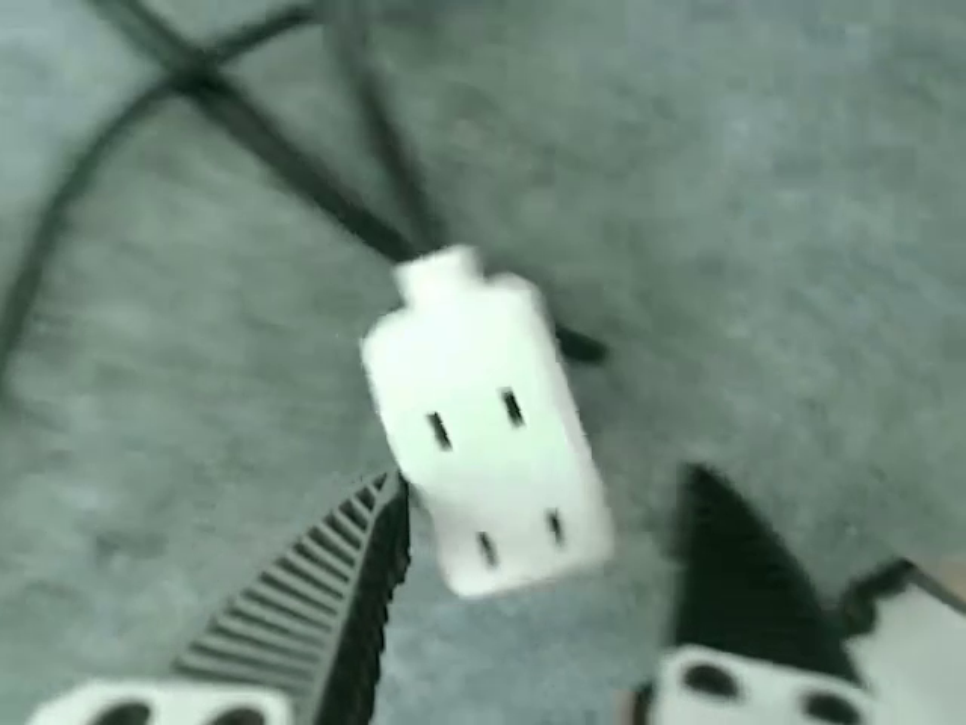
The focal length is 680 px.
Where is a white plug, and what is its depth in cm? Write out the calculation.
Location: (468, 381)
Opposite edges: (428, 256), (532, 583)
Span in the image = √((532 - 428)² + (583 - 256)²) = 343 px
Physical span ≈ 5.7 cm
Depth = focal length × physical span / span in the image = 680 × 5.7 / 343 = 11.3 cm
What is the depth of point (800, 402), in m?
0.146
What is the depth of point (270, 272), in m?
0.121
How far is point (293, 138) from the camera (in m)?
0.117
